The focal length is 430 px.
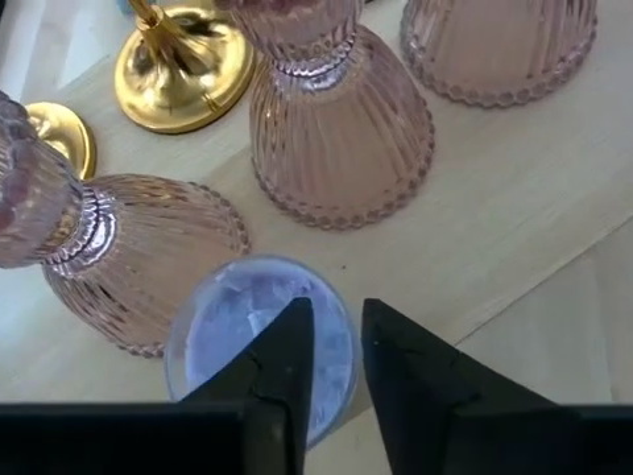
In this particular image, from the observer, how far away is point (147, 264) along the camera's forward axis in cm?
13.2

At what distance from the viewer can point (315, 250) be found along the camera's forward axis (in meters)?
0.156

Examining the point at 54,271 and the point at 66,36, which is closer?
the point at 54,271

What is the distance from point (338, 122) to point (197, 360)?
0.269ft

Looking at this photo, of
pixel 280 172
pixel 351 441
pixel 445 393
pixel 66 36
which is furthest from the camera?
pixel 66 36

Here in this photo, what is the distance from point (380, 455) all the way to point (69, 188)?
24.2cm

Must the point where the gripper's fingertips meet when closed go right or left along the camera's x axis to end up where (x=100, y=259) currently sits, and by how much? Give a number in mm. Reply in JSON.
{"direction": "left", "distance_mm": 69}

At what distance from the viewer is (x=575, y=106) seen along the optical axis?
0.492 feet

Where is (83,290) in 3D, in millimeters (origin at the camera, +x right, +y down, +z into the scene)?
(-70, 16, 125)

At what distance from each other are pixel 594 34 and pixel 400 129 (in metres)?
0.078

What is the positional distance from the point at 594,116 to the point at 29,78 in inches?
18.56

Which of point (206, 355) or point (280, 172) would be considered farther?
point (280, 172)

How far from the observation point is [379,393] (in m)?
0.090

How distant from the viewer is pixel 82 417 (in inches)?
1.35

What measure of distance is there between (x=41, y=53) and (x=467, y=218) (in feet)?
1.495

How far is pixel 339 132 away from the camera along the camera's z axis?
5.24 inches

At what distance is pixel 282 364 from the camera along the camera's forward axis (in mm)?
69

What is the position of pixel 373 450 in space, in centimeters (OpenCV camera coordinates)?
(3.6, 13.3, 26.6)

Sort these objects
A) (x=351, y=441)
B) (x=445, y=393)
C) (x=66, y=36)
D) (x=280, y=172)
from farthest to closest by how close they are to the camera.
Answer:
(x=66, y=36) → (x=351, y=441) → (x=280, y=172) → (x=445, y=393)

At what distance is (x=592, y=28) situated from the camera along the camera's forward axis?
0.491 ft

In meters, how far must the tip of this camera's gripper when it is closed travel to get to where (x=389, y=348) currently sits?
0.030

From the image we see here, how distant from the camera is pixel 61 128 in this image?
0.180 m

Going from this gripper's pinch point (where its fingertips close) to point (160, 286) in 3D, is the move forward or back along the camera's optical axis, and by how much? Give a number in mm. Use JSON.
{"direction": "forward", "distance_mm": 27}

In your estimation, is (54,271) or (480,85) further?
(480,85)

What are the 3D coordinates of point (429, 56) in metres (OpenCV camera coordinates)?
(0.040, -0.065, 0.156)

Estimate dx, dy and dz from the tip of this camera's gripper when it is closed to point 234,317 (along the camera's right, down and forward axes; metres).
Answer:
(-0.030, 0.003, 0.014)

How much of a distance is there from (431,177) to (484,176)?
0.018 metres
